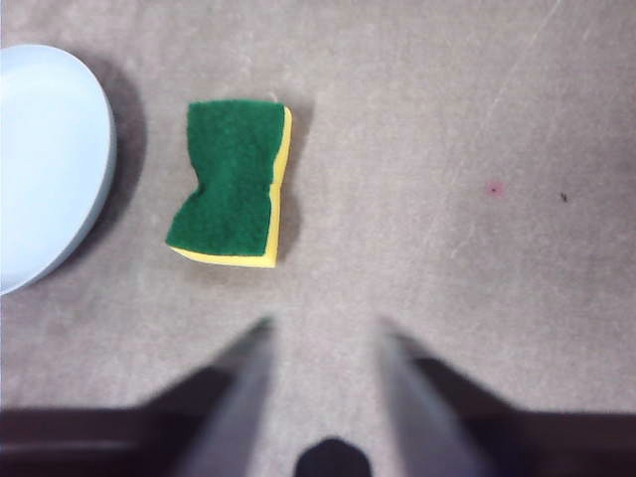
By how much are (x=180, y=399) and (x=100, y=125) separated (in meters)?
0.31

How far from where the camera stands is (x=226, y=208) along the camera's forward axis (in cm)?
26.8

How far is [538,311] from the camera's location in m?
0.25

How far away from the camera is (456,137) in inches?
10.99

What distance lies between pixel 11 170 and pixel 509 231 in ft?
1.22

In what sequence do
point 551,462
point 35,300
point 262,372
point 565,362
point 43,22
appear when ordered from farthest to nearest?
point 43,22
point 35,300
point 565,362
point 262,372
point 551,462

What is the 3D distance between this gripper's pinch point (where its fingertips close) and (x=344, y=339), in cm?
14.2

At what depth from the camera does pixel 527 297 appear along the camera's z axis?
25.1cm

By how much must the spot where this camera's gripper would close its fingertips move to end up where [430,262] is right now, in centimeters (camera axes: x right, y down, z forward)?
(6.3, -1.1, 13.4)

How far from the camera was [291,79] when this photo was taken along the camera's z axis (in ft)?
1.04

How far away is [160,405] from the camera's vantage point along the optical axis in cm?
7.9

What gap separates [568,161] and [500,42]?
3.49 inches

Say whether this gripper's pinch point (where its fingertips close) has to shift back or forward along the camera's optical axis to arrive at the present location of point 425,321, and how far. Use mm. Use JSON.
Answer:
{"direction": "forward", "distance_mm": 128}

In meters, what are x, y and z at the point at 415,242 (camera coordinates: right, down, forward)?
(0.055, 0.004, 0.272)

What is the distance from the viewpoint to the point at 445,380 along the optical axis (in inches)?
3.58

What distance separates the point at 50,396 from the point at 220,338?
0.436 feet

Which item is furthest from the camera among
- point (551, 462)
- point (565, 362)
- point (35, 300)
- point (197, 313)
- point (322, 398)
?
point (35, 300)

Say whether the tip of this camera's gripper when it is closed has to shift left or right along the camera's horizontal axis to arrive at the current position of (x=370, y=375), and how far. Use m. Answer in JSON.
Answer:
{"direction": "right", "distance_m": 0.026}

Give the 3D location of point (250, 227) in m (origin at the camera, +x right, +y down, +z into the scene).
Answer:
(-0.044, -0.006, 0.264)

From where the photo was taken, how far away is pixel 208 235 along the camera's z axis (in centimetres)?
26.9

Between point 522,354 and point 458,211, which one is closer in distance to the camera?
point 522,354

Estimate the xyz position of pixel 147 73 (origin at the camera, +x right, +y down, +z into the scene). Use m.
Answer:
(-0.138, -0.127, 0.349)

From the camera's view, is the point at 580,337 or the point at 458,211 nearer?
the point at 580,337

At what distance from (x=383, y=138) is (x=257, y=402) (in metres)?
0.21

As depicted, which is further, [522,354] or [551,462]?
[522,354]

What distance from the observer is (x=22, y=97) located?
368mm

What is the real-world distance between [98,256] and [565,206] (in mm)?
310
